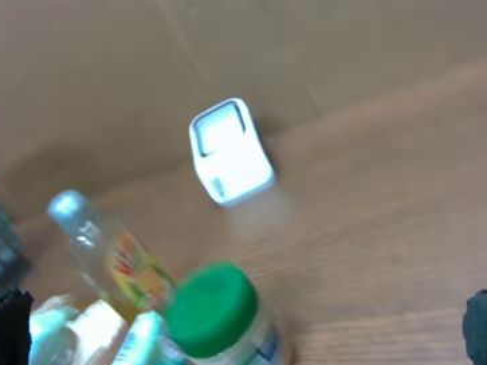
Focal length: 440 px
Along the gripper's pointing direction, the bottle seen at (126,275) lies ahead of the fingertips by 234 mm.
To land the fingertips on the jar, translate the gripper 22 mm left, 149 mm down and 134 mm forward.
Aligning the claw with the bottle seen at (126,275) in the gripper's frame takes 120 mm left and 189 mm down.
